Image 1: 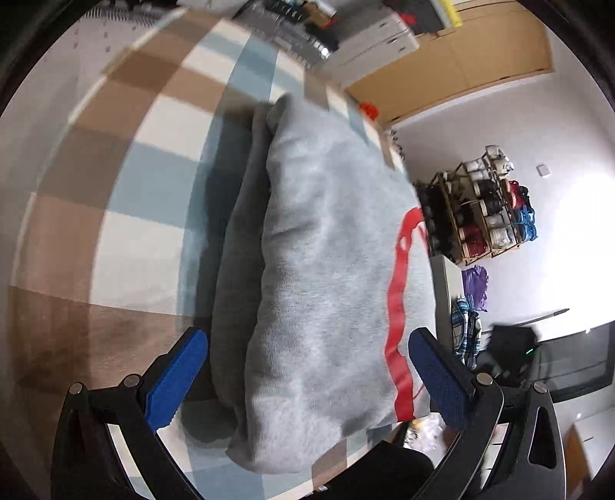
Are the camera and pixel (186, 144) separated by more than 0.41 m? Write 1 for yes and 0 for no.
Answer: 0
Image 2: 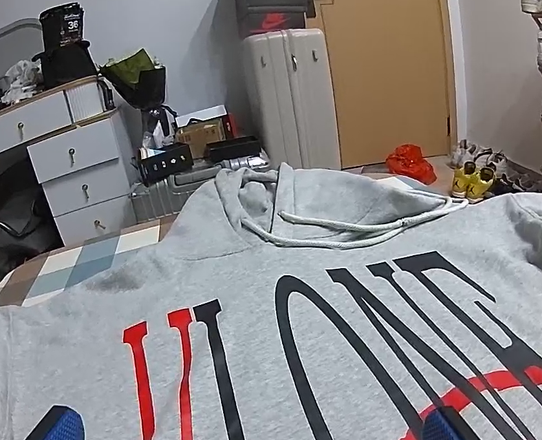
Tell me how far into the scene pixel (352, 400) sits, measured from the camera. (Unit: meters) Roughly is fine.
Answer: 0.23 m.
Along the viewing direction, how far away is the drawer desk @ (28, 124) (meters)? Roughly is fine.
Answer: 1.20 m.
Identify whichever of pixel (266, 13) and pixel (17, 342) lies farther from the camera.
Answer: Pixel (266, 13).
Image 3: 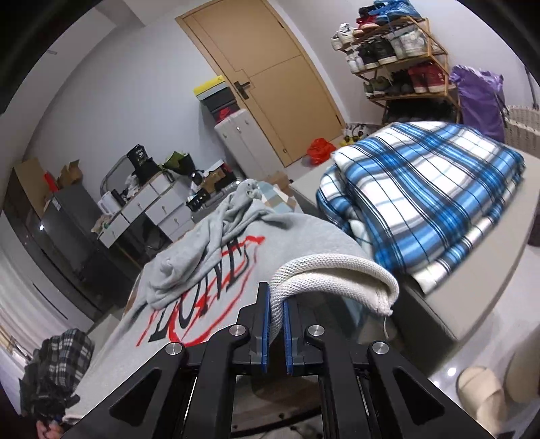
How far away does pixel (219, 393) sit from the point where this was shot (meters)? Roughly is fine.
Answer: 0.05 m.
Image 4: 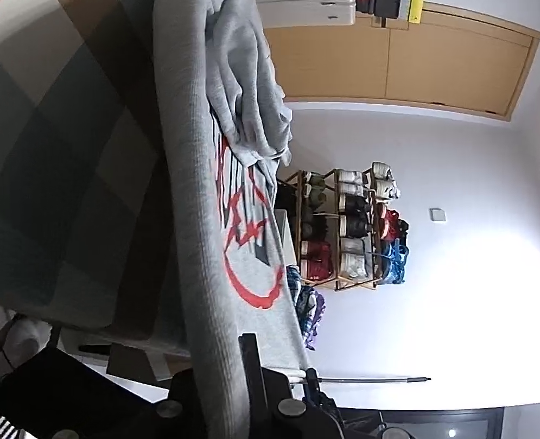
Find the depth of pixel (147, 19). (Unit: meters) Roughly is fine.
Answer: 0.21 m.
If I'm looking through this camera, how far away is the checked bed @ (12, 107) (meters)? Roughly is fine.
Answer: 0.11 m.
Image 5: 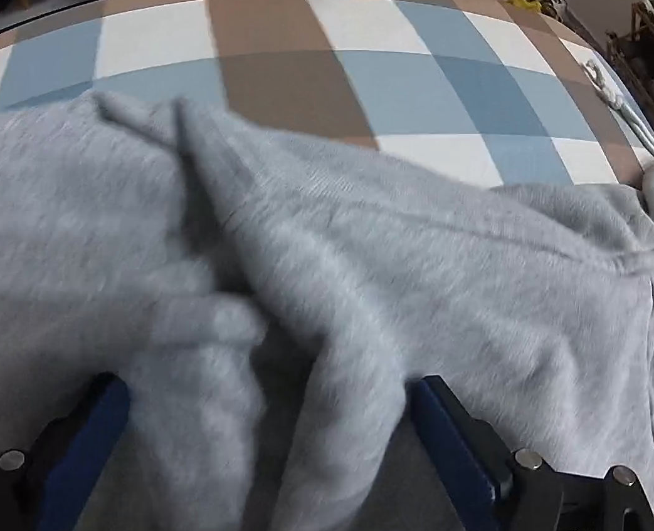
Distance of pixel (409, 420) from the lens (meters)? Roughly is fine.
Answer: 0.10 m.
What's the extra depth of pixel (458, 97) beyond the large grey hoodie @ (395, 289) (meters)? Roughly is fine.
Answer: 0.07 m.
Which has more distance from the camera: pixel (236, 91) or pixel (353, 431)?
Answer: Pixel (236, 91).
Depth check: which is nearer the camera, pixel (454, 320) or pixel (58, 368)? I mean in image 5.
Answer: Pixel (58, 368).
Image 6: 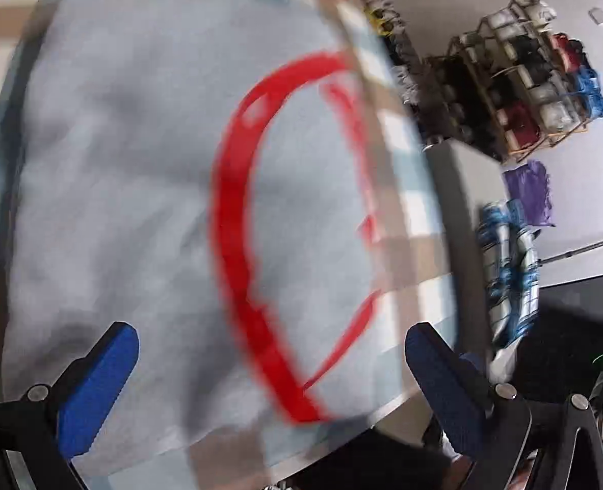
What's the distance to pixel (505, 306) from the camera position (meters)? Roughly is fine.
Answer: 0.46 m.
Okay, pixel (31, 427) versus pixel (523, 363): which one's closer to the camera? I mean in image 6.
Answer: Pixel (31, 427).
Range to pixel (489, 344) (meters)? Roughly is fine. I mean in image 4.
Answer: 1.48 m.
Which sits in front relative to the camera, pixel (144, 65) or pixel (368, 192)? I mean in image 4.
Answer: Pixel (144, 65).
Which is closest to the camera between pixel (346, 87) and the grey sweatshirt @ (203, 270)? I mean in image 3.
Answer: The grey sweatshirt @ (203, 270).
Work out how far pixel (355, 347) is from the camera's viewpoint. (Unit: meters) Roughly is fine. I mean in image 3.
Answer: 0.07 m.
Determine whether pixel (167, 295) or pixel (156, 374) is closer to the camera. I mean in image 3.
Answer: Pixel (156, 374).
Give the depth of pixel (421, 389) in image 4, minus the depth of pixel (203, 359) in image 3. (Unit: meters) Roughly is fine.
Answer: 1.39 m.
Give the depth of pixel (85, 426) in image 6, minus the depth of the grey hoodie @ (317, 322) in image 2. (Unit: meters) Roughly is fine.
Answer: -0.24 m.
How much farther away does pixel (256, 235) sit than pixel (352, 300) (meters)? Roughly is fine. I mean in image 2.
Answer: 0.11 m.
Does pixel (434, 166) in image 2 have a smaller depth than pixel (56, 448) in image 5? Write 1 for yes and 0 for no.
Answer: 0
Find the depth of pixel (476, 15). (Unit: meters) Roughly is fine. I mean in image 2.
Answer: 1.67 m.
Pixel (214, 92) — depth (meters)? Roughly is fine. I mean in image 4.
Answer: 0.32 m.
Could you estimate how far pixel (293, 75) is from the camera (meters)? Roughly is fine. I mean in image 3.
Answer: 1.61 m.
